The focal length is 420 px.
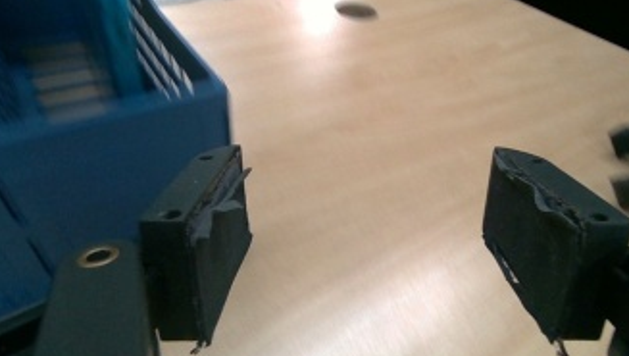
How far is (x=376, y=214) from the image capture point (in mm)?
248

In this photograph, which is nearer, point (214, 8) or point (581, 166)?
point (581, 166)

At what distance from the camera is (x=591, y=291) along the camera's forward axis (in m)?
0.073

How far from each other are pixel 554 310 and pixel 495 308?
14.2cm

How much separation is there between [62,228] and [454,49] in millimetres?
387

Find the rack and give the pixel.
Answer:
(49, 116)

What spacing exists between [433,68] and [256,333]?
0.303 metres

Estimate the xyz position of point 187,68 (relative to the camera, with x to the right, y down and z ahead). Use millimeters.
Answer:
(-59, -51, 199)

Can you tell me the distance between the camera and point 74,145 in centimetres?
15.4

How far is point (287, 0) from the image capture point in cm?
48.3

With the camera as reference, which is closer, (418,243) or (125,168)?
(125,168)

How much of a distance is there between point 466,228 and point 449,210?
16 mm

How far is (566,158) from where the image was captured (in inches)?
12.05

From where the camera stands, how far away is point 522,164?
9.4 centimetres

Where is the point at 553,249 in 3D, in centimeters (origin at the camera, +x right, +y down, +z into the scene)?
(4.6, 1.4, 7.8)

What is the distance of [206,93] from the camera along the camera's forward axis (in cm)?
17.1

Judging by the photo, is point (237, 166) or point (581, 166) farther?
point (581, 166)

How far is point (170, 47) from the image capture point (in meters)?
0.211
